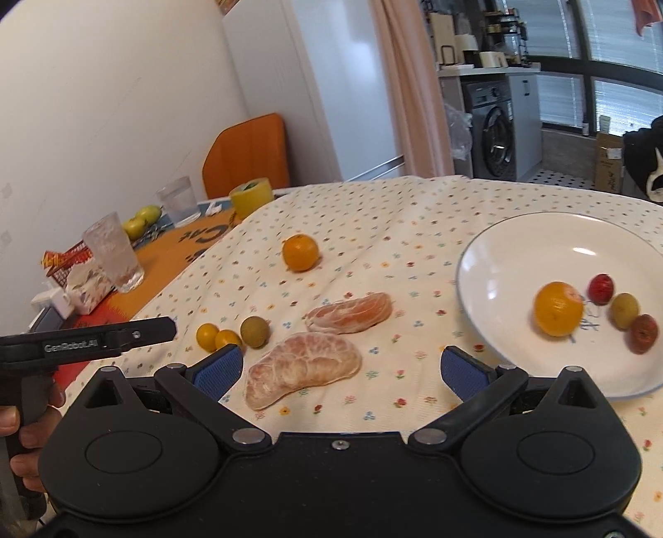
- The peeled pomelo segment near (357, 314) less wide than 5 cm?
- yes
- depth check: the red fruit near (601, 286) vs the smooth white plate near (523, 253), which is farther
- the smooth white plate
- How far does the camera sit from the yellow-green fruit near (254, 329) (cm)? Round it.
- approx. 25 cm
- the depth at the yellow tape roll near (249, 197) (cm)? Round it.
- approx. 52 cm
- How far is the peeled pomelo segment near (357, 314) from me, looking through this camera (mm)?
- approx. 239 mm
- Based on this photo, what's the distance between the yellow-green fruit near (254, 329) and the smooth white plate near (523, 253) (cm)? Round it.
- approx. 25 cm
